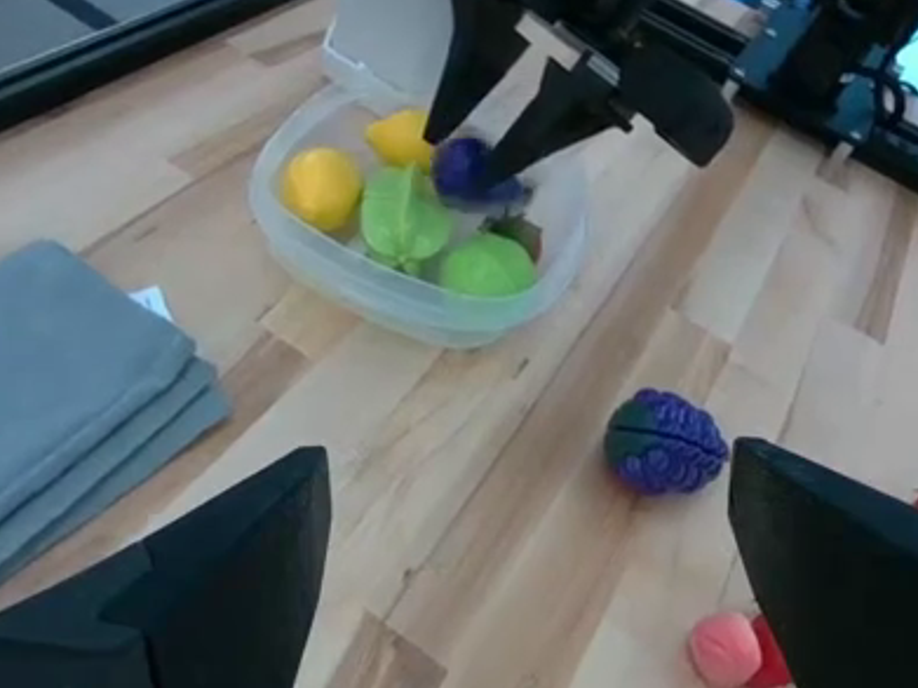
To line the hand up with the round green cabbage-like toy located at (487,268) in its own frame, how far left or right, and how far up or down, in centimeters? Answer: To center the round green cabbage-like toy located at (487,268) on the tool axis, the gripper moves 0.5 centimeters to the right and 3.9 centimeters down.
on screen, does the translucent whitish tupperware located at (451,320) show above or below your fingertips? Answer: In the frame, the translucent whitish tupperware located at (451,320) is above the fingertips.
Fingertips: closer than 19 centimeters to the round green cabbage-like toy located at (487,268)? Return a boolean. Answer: false
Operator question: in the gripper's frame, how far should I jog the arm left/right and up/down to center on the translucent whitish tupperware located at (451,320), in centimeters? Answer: It's 1.3 centimeters to the left and 5.7 centimeters down in the gripper's frame.
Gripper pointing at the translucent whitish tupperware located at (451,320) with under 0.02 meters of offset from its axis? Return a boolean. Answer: false
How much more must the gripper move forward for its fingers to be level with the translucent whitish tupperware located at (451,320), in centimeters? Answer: Close to 24.7 centimeters.
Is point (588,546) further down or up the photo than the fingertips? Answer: Point (588,546) is further down in the photo.
